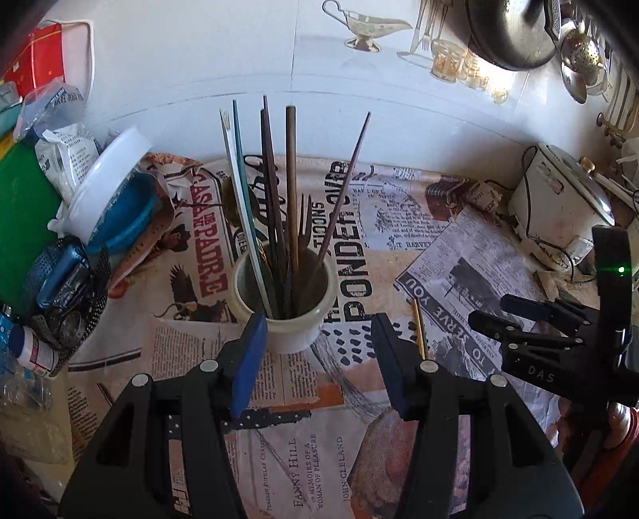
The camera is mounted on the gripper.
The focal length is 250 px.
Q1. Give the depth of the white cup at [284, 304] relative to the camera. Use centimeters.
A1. 22.8 cm

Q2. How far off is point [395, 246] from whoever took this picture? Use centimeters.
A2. 36.5 cm

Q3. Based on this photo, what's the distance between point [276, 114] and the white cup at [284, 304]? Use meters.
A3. 0.292 m

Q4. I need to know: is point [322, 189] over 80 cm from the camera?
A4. No

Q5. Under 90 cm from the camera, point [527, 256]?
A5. Yes

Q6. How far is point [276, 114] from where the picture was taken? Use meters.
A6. 0.337 m

